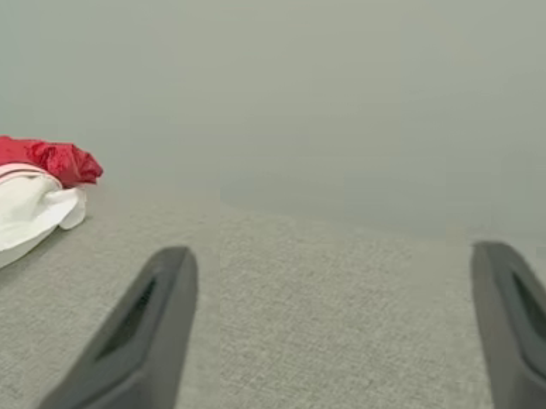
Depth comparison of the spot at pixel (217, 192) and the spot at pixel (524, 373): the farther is the spot at pixel (217, 192).
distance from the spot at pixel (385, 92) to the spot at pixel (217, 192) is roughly 27.6 centimeters
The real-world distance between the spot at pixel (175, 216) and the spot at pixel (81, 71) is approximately 51.5 centimeters.
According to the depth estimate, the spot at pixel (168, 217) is 47.5 centimeters from the camera.
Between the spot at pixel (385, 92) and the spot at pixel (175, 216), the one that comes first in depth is the spot at pixel (175, 216).
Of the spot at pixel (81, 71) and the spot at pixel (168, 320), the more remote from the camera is the spot at pixel (81, 71).
